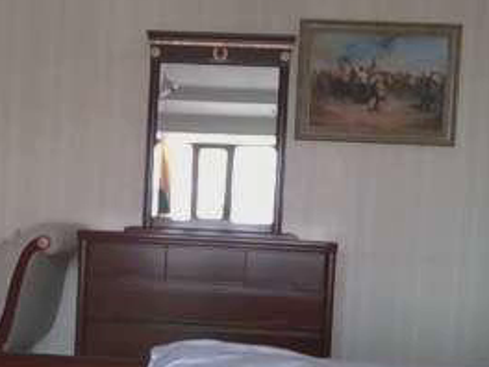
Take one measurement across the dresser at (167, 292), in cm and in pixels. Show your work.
Real size ≈ 114.2 cm
Edges: (78, 292), (332, 292)
Apparent size = 332 − 78 = 254 px
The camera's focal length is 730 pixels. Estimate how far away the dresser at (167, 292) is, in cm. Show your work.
Distance from the camera = focal length × real size / apparent size = 730 × 114.2 / 254 = 328.2 cm
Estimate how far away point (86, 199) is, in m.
3.79
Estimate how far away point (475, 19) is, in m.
3.66
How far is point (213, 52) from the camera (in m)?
3.67
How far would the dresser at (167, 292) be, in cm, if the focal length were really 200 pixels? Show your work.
Distance from the camera = focal length × real size / apparent size = 200 × 114.2 / 254 = 89.9 cm
